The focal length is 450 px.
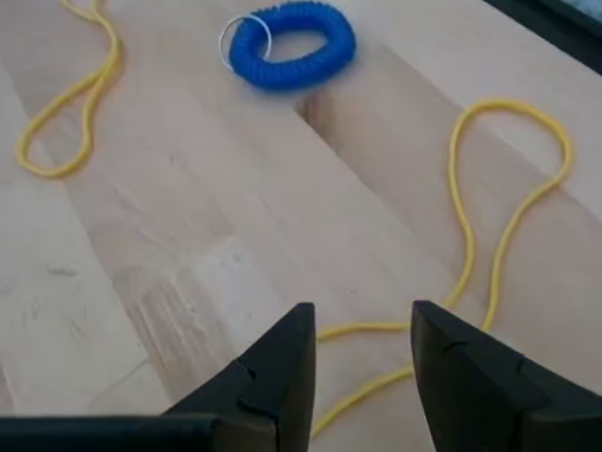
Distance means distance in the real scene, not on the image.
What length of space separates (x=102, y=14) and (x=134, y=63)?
0.05m

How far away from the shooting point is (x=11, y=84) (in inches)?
9.06

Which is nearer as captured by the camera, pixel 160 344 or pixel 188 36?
pixel 160 344

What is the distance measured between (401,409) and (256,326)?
0.169 feet

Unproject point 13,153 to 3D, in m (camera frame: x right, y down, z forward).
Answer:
(-0.130, -0.033, 0.207)

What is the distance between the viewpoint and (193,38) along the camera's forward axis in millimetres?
216

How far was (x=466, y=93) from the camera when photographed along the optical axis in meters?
0.17

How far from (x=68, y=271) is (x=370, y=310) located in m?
0.11

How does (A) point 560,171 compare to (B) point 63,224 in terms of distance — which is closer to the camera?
(A) point 560,171

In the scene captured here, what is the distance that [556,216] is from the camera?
0.460ft

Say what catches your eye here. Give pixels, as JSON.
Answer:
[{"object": "thin yellow band", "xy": [501, 223]}, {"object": "blue ring", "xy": [284, 43]}]

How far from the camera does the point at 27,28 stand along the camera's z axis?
0.25 metres

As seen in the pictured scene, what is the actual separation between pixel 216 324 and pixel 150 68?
0.13 meters

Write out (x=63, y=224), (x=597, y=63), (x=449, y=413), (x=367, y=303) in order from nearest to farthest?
(x=449, y=413), (x=367, y=303), (x=597, y=63), (x=63, y=224)

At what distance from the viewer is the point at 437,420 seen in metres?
0.09

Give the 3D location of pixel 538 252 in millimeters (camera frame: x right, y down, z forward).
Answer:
(74, 8, 137)

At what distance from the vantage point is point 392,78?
0.18 meters

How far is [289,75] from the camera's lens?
0.18 meters
